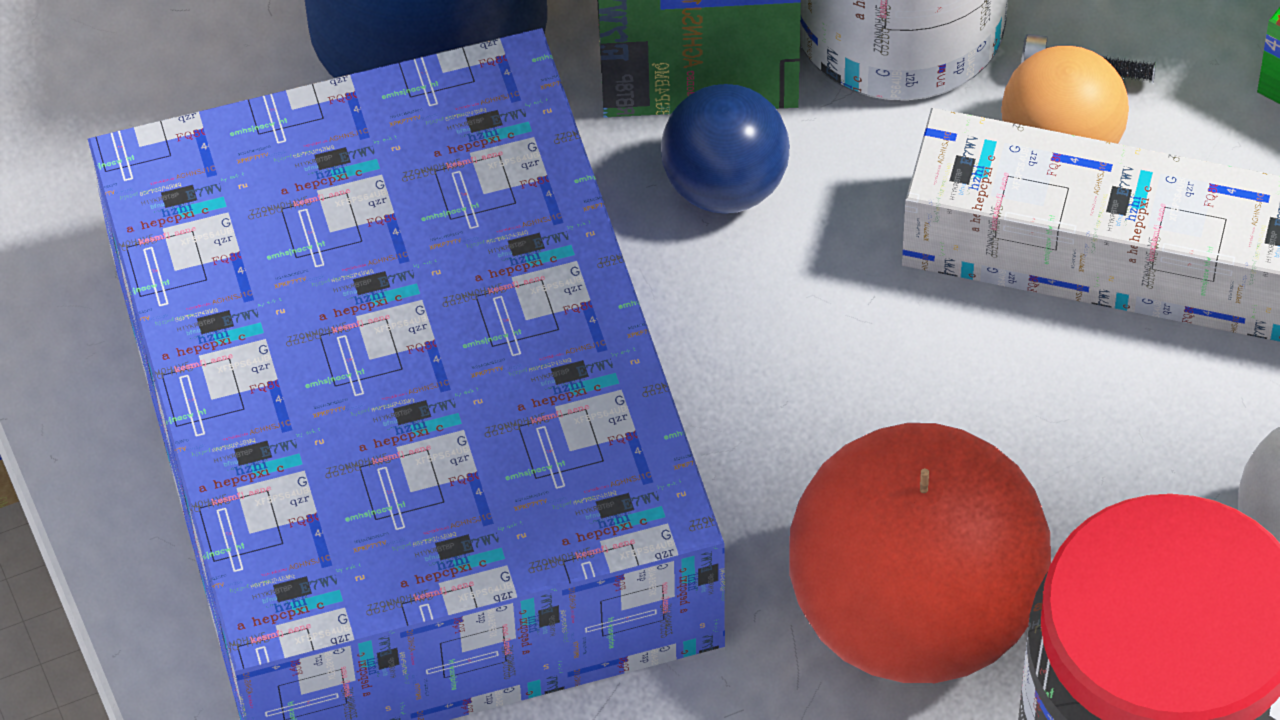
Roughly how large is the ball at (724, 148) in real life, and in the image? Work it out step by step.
Actual size ≈ 4.3 cm
Opposite edges: (680, 194), (770, 103)
Size in the image = √((770 − 680)² + (194 − 103)²) = 128 px
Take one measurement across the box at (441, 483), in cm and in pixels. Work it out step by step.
Actual size ≈ 21.7 cm
Opposite edges: (330, 80), (502, 705)
Size in the image = √((502 − 330)² + (705 − 80)²) = 648 px
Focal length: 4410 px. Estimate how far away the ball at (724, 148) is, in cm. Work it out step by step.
Distance from the camera = focal length × actual size / size in the image = 4410 × 4.3 / 128 = 148.1 cm
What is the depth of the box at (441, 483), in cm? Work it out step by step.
Distance from the camera = focal length × actual size / size in the image = 4410 × 21.7 / 648 = 147.7 cm
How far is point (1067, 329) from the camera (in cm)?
146.6
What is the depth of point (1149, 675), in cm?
123.2
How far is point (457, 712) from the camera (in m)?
1.39
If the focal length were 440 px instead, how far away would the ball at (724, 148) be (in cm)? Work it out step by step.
Distance from the camera = focal length × actual size / size in the image = 440 × 4.3 / 128 = 14.8 cm
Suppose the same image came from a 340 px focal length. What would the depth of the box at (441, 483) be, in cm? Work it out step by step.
Distance from the camera = focal length × actual size / size in the image = 340 × 21.7 / 648 = 11.4 cm
